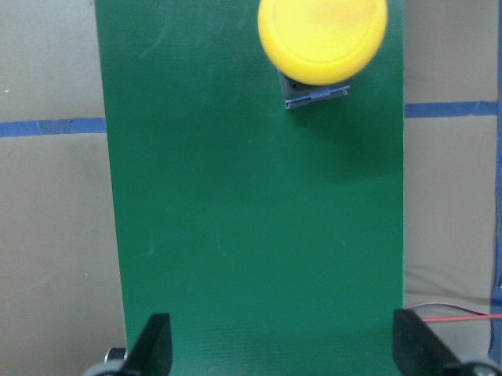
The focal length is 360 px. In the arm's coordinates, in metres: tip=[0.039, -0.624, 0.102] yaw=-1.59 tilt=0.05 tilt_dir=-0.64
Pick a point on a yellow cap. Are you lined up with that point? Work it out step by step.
Yellow cap: at (319, 42)
Spot straight below the gripper: (273, 292)
Offset right in the picture ≈ 0.012 m
Offset up in the picture ≈ 0.106 m
Picture right, in the arm's axes = (cos(yaw), sin(yaw)) = (cos(-1.59), sin(-1.59)) = (-0.019, -1.000)
Picture up, in the arm's axes = (-sin(yaw), cos(yaw)) = (1.000, -0.019)
Move = offset right · picture right + offset up · picture up = 0.012 · (-0.019, -1.000) + 0.106 · (1.000, -0.019) = (0.106, -0.014) m
Target = tip + move = (0.039, -0.624) + (0.106, -0.014) = (0.145, -0.638) m
Distance to move = √(0.106² + (-0.014)²) = 0.107 m
Lined up (within 0.02 m)? 0.107 ≥ 0.02, so no
